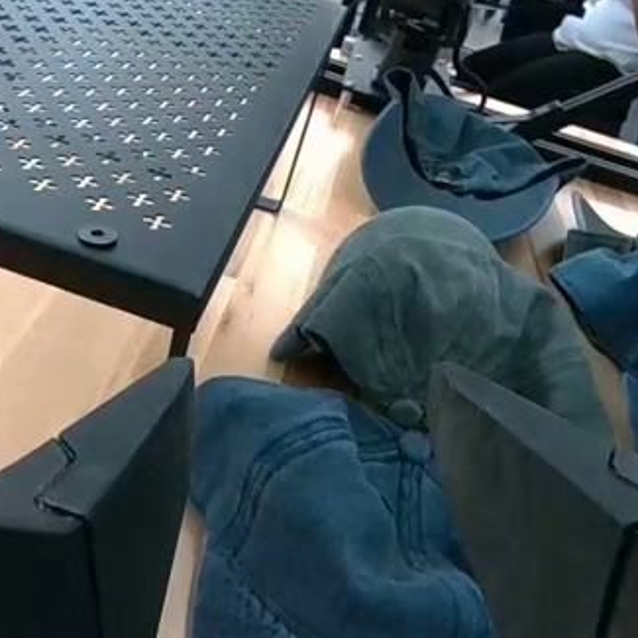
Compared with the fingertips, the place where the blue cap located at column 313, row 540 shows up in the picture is lower.
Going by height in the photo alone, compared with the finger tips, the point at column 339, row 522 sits lower.
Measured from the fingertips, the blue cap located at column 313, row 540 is 136 millimeters away.
